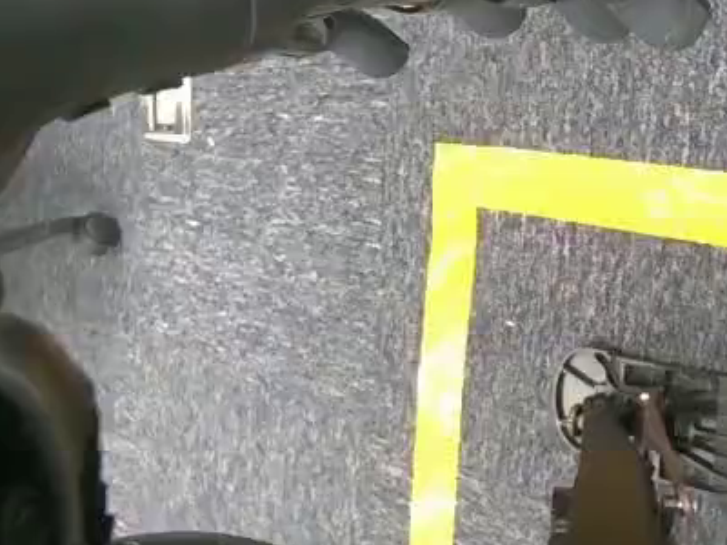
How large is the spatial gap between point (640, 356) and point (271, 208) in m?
0.509

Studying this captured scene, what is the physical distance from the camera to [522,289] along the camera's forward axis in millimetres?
728

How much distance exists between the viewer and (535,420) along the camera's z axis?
0.736 meters

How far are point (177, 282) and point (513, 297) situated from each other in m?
0.574

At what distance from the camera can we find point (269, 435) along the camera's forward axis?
1048 mm

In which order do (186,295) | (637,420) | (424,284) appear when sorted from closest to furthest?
(637,420) < (424,284) < (186,295)

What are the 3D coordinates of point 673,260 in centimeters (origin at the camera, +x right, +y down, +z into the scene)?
(25.2, -1.0, 61.3)

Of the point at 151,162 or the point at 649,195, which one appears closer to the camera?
the point at 649,195

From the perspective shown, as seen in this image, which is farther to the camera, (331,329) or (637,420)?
(331,329)

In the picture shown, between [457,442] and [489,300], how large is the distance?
0.161 metres

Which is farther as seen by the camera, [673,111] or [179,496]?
[179,496]

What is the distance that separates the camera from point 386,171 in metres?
0.843

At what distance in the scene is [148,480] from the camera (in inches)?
50.15

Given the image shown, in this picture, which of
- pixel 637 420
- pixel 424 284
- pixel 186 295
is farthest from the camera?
pixel 186 295

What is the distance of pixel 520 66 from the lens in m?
0.704

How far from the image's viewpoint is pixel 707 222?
0.590 meters

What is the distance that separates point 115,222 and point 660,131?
87.0 cm

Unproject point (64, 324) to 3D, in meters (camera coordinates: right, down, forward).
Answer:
(-0.478, 0.085, 1.391)

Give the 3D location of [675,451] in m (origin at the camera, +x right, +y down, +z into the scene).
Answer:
(0.250, 0.145, 0.603)

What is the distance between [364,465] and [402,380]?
0.427ft

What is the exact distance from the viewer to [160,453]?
1242 mm

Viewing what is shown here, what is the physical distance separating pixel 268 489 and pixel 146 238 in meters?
0.399

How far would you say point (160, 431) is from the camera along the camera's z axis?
1233 millimetres
